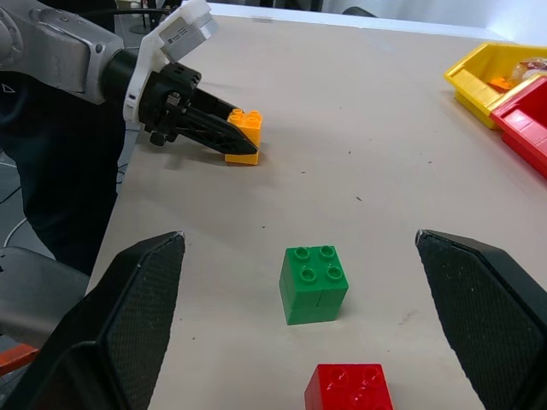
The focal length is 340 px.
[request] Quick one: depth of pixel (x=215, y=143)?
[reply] 297mm or so.
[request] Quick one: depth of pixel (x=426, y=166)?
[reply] 349mm or so.
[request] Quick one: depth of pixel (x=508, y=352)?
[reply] 65mm or so.
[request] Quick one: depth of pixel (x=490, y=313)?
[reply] 70mm or so.
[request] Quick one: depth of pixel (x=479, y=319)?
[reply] 73mm or so.
